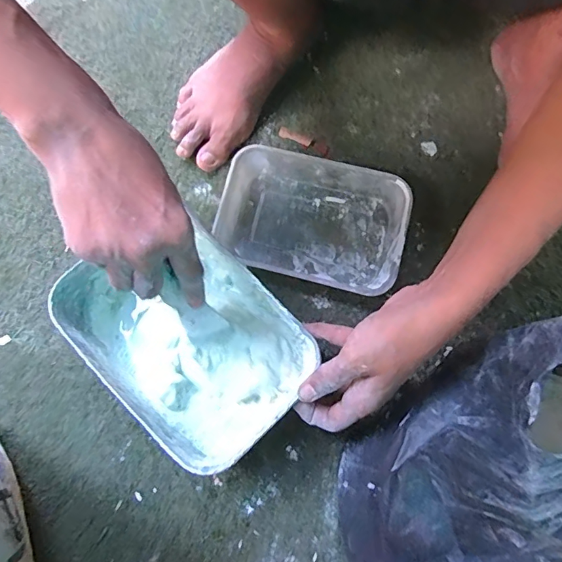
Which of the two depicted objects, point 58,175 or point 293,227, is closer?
point 58,175

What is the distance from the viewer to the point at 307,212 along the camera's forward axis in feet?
1.509

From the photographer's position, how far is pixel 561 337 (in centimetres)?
25.4

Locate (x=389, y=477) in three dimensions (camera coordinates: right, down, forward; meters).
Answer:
(0.076, 0.137, 0.319)

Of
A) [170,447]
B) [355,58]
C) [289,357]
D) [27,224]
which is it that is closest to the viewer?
[170,447]

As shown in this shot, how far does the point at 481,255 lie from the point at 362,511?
0.207 m

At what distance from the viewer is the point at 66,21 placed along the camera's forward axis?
52.2 cm

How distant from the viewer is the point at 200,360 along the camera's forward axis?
0.371m

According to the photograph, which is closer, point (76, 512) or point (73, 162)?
point (73, 162)

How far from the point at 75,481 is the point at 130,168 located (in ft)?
0.966

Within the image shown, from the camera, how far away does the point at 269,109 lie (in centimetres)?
49.3

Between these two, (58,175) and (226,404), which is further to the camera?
(226,404)

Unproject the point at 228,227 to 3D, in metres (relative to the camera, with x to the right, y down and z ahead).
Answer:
(-0.053, -0.053, 0.457)

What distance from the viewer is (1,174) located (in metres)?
0.469

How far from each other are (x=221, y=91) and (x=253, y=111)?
0.123ft

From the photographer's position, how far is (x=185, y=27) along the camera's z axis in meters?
0.517

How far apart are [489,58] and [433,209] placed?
0.609 ft

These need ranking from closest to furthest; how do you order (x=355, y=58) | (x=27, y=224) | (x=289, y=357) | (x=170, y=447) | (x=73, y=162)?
(x=73, y=162) < (x=170, y=447) < (x=289, y=357) < (x=27, y=224) < (x=355, y=58)

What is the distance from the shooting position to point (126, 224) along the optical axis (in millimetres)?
252

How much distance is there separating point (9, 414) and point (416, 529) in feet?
1.172

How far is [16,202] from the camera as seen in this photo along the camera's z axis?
463 mm

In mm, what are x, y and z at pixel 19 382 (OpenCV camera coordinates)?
(-242, 94, 422)

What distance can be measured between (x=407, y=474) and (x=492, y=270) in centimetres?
14.6
